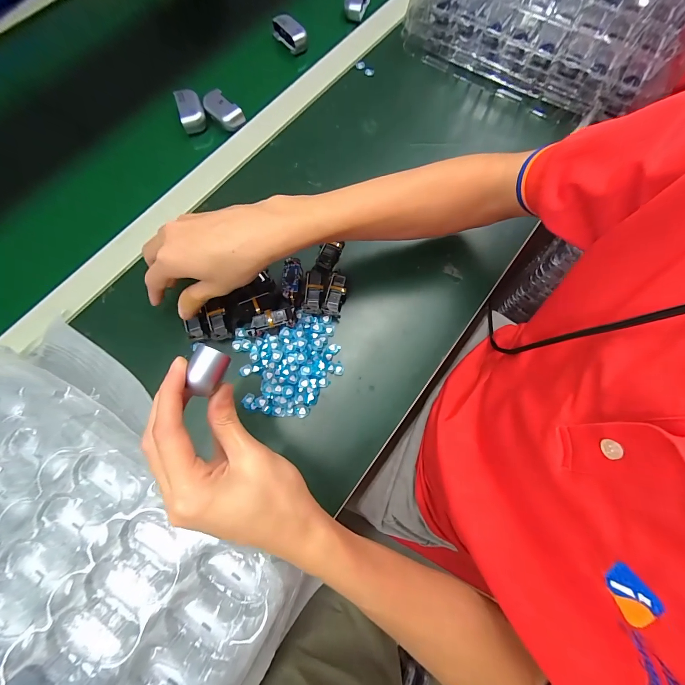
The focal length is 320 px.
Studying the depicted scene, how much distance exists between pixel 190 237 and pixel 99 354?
18.0cm

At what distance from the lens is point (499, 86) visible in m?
0.456

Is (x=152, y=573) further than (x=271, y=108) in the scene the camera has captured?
No

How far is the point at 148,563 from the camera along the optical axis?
0.257m

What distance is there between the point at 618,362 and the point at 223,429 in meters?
0.260

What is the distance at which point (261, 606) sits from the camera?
9.90 inches

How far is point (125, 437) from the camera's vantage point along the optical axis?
28.0 cm

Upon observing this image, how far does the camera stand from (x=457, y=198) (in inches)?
11.32

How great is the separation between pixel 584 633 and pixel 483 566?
8.5 centimetres

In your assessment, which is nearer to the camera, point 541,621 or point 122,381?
point 541,621

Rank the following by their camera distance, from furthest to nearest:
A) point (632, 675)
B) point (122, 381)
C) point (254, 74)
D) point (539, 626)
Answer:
1. point (254, 74)
2. point (122, 381)
3. point (539, 626)
4. point (632, 675)

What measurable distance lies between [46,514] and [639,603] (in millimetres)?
408

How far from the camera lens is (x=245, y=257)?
0.256m

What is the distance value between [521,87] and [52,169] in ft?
2.988

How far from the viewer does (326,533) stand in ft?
0.681

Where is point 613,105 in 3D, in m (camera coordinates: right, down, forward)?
(0.356, -0.312, 0.419)

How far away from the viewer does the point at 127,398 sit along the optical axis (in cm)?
32.3

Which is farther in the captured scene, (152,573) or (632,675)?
(152,573)

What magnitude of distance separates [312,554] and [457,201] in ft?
0.999

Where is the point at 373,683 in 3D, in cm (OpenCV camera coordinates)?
(3.8, 42.2, 39.4)

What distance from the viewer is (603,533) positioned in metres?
0.185

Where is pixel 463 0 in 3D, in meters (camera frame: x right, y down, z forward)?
(0.162, -0.459, 0.428)

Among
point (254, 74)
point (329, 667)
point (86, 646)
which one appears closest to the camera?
point (86, 646)
